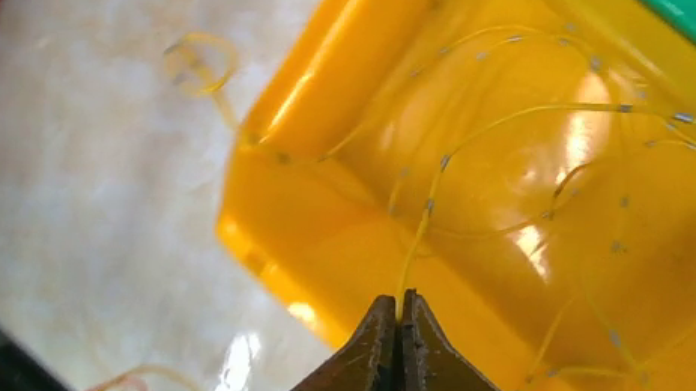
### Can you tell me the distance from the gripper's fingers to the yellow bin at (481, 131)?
9.3 cm in a straight line.

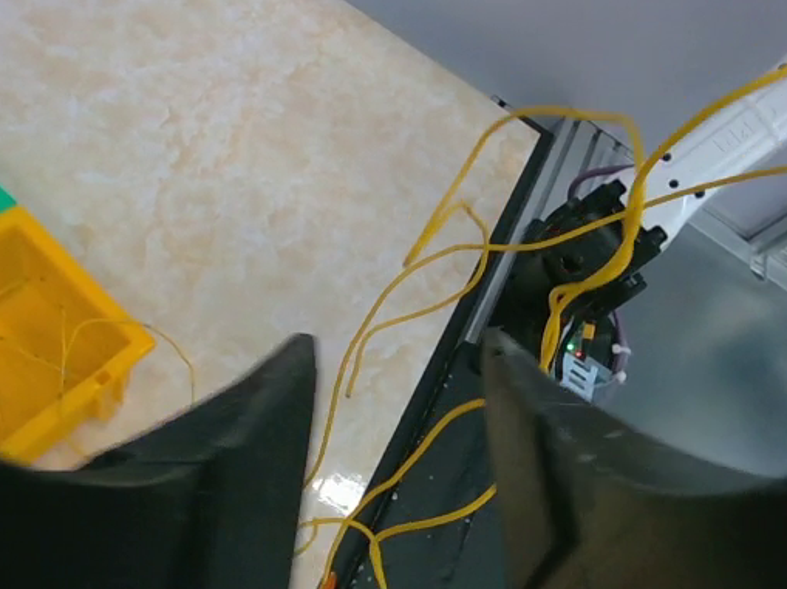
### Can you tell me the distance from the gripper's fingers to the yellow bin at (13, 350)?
34.5 cm in a straight line.

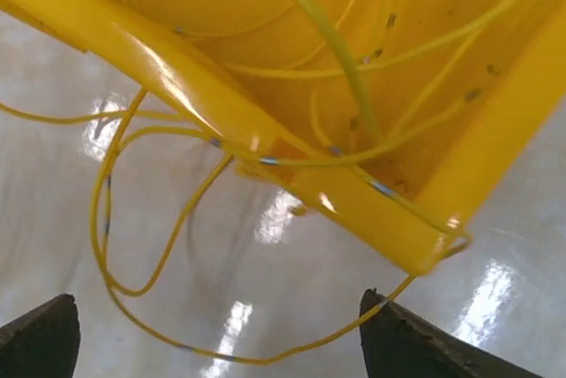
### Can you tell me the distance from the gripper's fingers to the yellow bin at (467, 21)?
11.8 cm in a straight line.

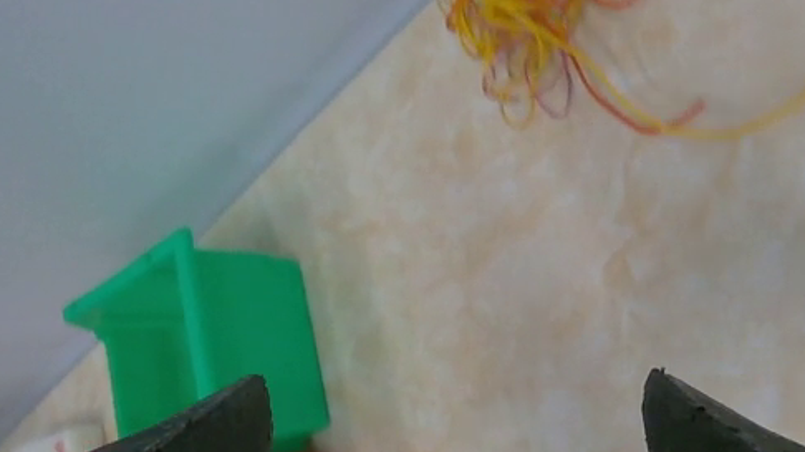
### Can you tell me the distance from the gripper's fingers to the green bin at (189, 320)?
21.2 cm in a straight line.

